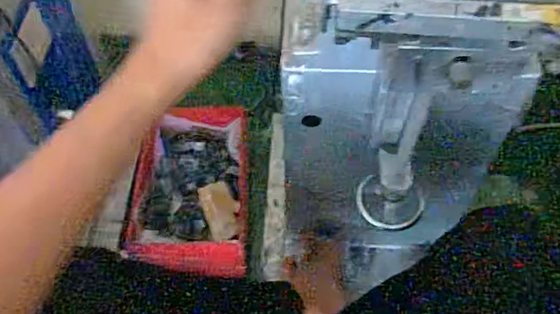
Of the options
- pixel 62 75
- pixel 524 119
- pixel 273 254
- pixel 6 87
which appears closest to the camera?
pixel 524 119

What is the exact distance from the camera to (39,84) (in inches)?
34.72

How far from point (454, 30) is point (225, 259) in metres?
0.770

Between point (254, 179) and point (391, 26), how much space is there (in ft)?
2.741

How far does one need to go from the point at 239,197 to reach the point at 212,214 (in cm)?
7.2

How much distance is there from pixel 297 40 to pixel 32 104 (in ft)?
1.580

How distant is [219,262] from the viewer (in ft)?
3.441

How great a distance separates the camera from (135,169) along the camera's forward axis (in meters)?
1.197

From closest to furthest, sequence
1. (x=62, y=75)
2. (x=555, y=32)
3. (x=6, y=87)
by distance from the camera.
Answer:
(x=555, y=32), (x=6, y=87), (x=62, y=75)

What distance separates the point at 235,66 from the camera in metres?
1.247

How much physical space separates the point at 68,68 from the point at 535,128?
0.790 meters

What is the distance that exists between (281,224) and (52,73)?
551 millimetres

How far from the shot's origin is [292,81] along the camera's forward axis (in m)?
0.687

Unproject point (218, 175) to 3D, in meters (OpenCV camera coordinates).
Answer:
(-0.143, 0.044, 1.213)

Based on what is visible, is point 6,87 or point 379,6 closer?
point 379,6

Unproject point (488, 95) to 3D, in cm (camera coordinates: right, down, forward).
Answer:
(27.1, -8.1, 67.4)

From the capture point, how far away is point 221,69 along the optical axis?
126.2 cm

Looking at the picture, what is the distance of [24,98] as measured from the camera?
0.835 metres

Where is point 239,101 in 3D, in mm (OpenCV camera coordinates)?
(-97, -135, 1251)

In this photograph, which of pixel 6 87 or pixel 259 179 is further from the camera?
pixel 259 179

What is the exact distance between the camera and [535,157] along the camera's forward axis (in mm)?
649

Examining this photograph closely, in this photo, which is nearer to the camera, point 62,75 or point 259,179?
point 62,75

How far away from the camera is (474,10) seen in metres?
0.383
